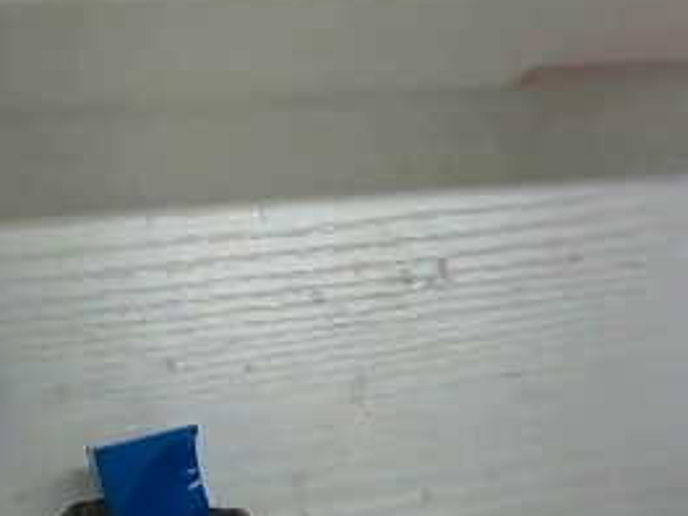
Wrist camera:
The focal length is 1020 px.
> Tell me which of the spot at pixel (x=605, y=118) and the spot at pixel (x=290, y=509) is more distant from the lens.
The spot at pixel (x=605, y=118)
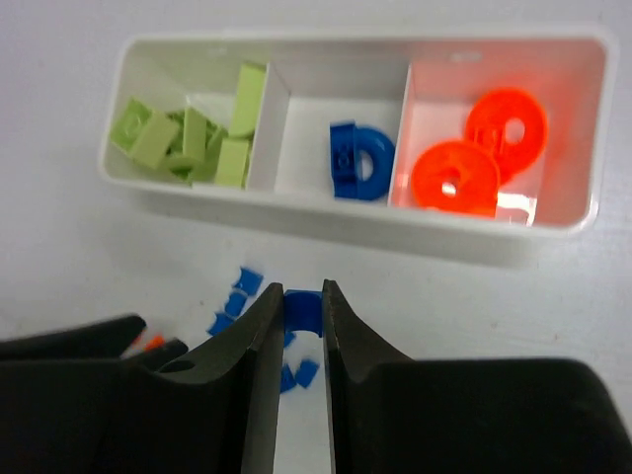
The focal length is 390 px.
> Tell me which of the spot at pixel (x=246, y=137) and the spot at pixel (x=10, y=213) is more distant from the lens.
The spot at pixel (x=10, y=213)
